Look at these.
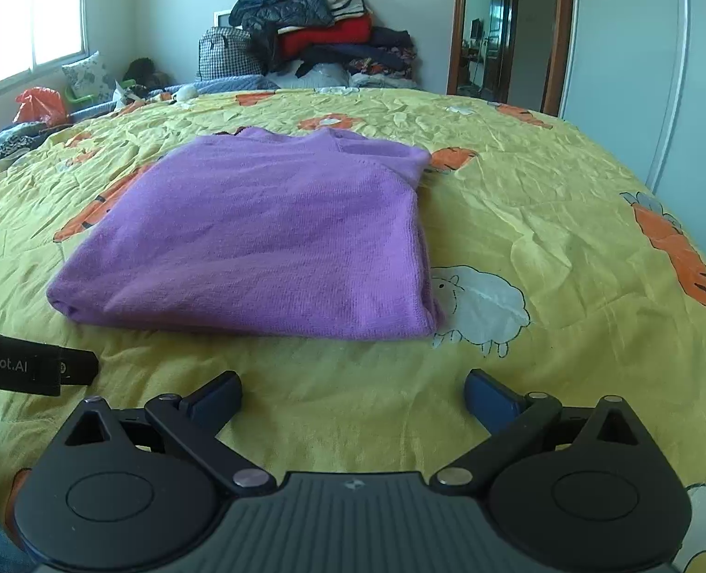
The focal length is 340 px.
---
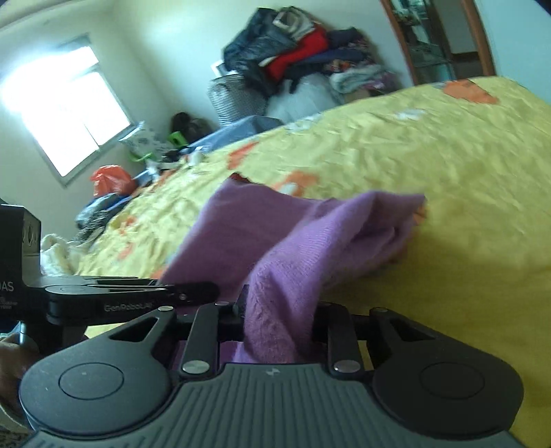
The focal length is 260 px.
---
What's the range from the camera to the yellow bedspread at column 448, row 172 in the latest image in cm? 24.0 centimetres.
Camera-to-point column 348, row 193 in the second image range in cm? 30.9 centimetres.
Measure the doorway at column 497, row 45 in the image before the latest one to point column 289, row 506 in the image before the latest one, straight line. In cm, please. 453.8 centimetres.
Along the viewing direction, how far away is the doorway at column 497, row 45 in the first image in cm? 309.9 centimetres.
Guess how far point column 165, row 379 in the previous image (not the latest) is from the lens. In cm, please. 14.0 centimetres.
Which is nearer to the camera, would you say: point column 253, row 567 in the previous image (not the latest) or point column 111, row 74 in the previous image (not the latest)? Point column 253, row 567 in the previous image (not the latest).
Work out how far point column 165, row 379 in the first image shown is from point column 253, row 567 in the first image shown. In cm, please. 12.9 centimetres.
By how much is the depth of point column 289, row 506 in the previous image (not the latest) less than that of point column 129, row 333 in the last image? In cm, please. 2.2 centimetres.
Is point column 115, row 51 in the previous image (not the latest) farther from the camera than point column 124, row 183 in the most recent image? Yes.
